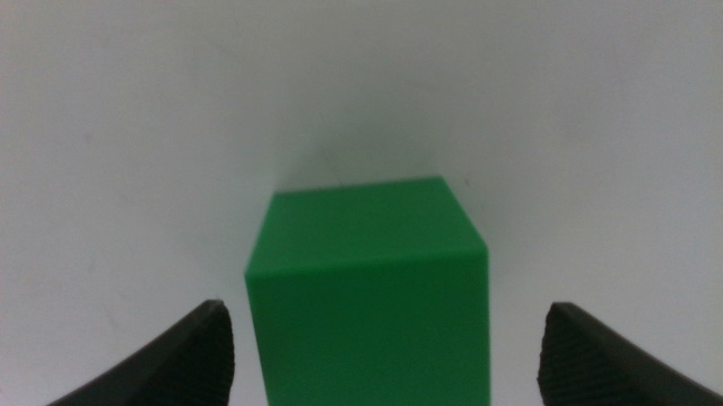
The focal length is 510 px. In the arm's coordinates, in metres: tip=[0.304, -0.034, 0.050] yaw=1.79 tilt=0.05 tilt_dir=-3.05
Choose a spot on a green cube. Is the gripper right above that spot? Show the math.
Green cube: pixel (367, 294)
Going straight down, the gripper lands at: (389, 338)
Error right in the image ≈ -0.006 m
Error up in the image ≈ 0.017 m
Image right, in the arm's axes = (cos(yaw), sin(yaw)) = (cos(1.79), sin(1.79)) = (-0.217, 0.976)
Image up, in the arm's axes = (-sin(yaw), cos(yaw)) = (-0.976, -0.217)
Move = error right × image right + error up × image up = -0.006 × (-0.217, 0.976) + 0.017 × (-0.976, -0.217) = (-0.015, -0.010) m
New position = tip + move = (0.304, -0.034) + (-0.015, -0.010) = (0.289, -0.044) m
Length of the move = √((-0.015)² + (-0.010)²) = 0.018 m
Lined up (within 0.02 m)? 0.018 < 0.02, so yes
